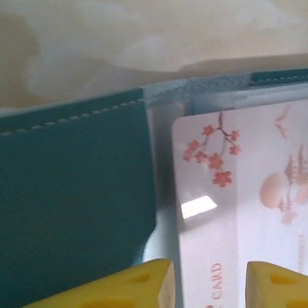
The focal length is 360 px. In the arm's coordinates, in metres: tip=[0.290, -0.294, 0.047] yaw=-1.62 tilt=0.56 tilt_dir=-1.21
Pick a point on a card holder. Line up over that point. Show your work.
Card holder: pixel (39, 207)
Where the gripper would land: (181, 247)
Error right in the picture ~ -0.038 m
Error up in the picture ~ 0.023 m
Picture right, in the arm's axes = (cos(yaw), sin(yaw)) = (cos(-1.62), sin(-1.62)) = (-0.049, -0.999)
Picture up, in the arm's axes = (-sin(yaw), cos(yaw)) = (0.999, -0.049)
Move = error right * picture right + error up * picture up = -0.038 * (-0.049, -0.999) + 0.023 * (0.999, -0.049) = (0.025, 0.037) m
New position = tip + move = (0.290, -0.294) + (0.025, 0.037) = (0.315, -0.257) m
Distance to move = sqrt(0.025**2 + 0.037**2) = 0.045 m
Lined up before moving (within 0.02 m)? 0.045 >= 0.02, so no
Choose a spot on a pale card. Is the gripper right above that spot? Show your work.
Pale card: pixel (250, 189)
Where the gripper would land: (181, 247)
Error right in the picture ~ 0.024 m
Error up in the picture ~ 0.014 m
Picture right, in the arm's axes = (cos(yaw), sin(yaw)) = (cos(-1.62), sin(-1.62)) = (-0.049, -0.999)
Picture up, in the arm's axes = (-sin(yaw), cos(yaw)) = (0.999, -0.049)
Move = error right * picture right + error up * picture up = 0.024 * (-0.049, -0.999) + 0.014 * (0.999, -0.049) = (0.013, -0.025) m
New position = tip + move = (0.290, -0.294) + (0.013, -0.025) = (0.303, -0.319) m
Distance to move = sqrt(0.013**2 + (-0.025)**2) = 0.028 m
Lined up (within 0.02 m)? 0.028 >= 0.02, so no
